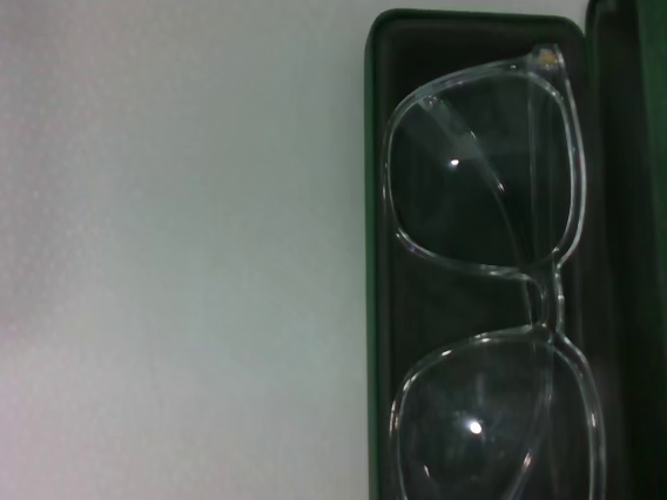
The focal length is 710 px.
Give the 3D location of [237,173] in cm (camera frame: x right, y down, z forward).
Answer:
(-2.9, -2.3, 21.6)

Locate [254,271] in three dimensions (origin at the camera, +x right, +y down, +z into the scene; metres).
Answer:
(-0.024, 0.006, 0.211)

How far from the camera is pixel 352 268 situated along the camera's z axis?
214 millimetres

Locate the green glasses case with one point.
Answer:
(376,211)

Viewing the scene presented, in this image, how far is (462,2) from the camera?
0.233 metres

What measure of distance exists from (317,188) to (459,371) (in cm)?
6.9

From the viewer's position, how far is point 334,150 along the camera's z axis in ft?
0.723

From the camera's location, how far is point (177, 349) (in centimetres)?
20.4

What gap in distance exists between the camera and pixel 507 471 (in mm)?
196

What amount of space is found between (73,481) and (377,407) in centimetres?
8.5

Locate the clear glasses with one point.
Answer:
[546,295]

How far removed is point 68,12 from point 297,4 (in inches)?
2.76

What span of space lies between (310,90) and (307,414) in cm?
9.9

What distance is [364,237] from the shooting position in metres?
0.215

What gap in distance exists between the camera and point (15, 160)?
0.211 metres

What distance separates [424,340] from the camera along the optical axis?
20.0cm
